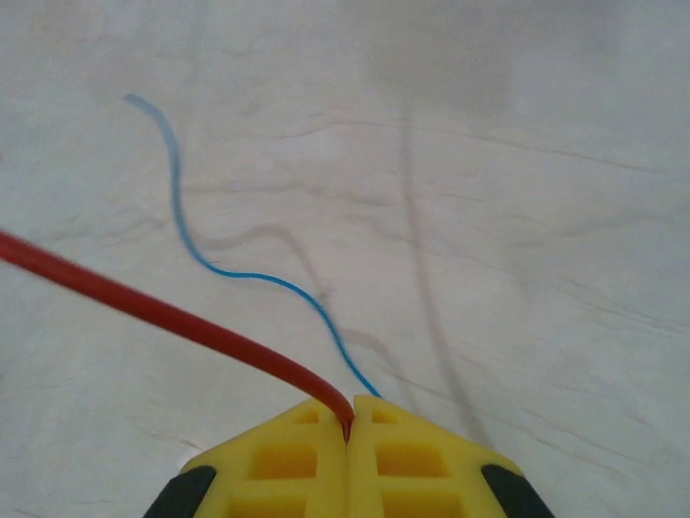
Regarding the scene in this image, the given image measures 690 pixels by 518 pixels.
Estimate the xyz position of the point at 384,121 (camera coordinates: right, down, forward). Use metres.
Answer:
(0.019, -0.061, 0.184)

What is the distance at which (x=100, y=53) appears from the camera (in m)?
0.259

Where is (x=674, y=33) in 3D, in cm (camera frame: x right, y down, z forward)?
(12.9, -8.7, 16.3)

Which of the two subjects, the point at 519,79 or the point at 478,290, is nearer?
the point at 478,290

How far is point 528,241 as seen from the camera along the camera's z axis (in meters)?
0.149

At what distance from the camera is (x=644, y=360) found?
0.127 metres

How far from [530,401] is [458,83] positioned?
5.12 inches

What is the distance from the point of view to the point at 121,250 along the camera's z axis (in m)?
0.198

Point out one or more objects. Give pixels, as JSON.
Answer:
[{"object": "blue cable", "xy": [215, 269]}]

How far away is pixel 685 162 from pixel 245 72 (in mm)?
194

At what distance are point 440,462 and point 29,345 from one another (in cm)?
20.1

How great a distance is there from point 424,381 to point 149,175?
163 millimetres

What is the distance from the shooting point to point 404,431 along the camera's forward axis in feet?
0.244

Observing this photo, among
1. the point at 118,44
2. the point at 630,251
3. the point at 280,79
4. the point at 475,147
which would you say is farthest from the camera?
the point at 118,44

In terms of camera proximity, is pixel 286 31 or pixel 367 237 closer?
pixel 367 237

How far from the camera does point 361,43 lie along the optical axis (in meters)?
0.204

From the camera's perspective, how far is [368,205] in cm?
17.1

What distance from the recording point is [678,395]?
0.122 meters
